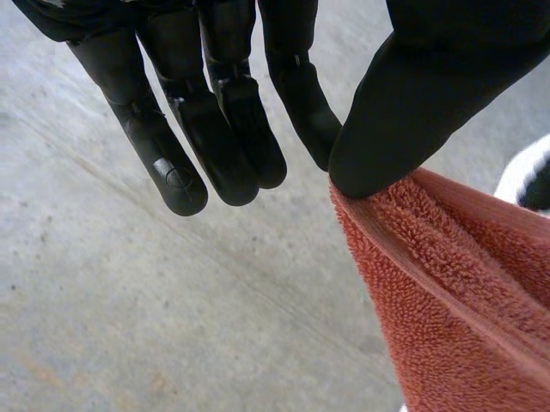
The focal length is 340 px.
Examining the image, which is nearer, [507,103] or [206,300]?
[206,300]

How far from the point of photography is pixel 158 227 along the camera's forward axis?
0.712 m

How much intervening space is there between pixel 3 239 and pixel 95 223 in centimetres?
17.2

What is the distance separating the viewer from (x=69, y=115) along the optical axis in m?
0.772

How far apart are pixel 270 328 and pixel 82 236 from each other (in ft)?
1.398

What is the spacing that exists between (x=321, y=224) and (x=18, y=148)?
68.8 cm

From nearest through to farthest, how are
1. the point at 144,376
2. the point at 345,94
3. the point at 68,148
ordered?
the point at 144,376 → the point at 68,148 → the point at 345,94

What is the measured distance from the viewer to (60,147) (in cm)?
74.4

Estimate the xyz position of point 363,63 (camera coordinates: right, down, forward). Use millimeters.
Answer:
(247, -407, 941)

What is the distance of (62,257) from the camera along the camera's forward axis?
667 mm

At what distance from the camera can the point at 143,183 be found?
74.0 centimetres

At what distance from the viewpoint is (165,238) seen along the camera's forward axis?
70.7 cm

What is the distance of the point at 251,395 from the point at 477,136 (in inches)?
33.53

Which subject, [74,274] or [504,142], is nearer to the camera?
[74,274]

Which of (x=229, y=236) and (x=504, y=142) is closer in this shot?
(x=229, y=236)

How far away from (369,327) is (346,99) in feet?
1.866

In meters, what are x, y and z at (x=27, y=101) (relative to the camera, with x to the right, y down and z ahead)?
(-0.573, -0.247, 0.770)

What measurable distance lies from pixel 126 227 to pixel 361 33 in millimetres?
832

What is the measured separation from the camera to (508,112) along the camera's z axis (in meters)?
0.947

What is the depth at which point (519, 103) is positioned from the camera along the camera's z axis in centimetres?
96.6

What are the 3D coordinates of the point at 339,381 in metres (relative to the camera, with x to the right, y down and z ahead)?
(0.123, 0.337, 0.653)

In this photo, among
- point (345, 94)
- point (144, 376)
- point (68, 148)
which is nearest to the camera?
point (144, 376)

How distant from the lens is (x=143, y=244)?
0.697 meters
